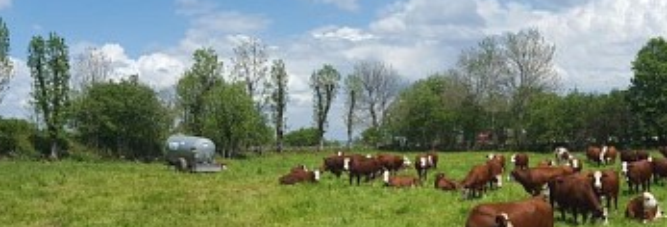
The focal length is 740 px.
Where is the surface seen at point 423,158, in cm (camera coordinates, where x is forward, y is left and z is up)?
(3538, -436, -216)

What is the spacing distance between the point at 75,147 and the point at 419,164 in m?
43.5

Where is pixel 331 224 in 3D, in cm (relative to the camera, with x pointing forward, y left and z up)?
(1811, 0, -267)

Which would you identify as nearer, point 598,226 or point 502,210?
point 502,210

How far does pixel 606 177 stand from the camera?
20064mm

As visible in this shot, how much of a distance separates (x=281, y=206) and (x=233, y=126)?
49369mm

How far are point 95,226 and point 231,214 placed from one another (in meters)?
3.64

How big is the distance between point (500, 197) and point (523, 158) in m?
10.5

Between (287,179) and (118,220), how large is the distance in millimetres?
13677

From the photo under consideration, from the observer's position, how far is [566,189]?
17.3 meters

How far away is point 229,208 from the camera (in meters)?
21.3

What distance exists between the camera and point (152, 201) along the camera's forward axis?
22571 millimetres

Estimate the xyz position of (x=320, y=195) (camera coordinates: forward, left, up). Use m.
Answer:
(24.76, 0.36, -2.69)

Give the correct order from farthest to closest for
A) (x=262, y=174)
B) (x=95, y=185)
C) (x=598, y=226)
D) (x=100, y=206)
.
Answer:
(x=262, y=174)
(x=95, y=185)
(x=100, y=206)
(x=598, y=226)

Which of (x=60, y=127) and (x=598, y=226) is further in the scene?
(x=60, y=127)

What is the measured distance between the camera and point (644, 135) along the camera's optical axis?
7104 centimetres

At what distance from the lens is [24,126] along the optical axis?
7240 cm

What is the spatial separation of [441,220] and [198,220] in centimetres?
580

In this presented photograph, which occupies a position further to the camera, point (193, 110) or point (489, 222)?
point (193, 110)

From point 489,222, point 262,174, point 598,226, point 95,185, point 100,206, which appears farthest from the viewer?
point 262,174

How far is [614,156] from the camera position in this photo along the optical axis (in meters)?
38.2

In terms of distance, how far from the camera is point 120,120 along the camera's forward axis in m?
68.3

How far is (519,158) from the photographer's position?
3271 centimetres
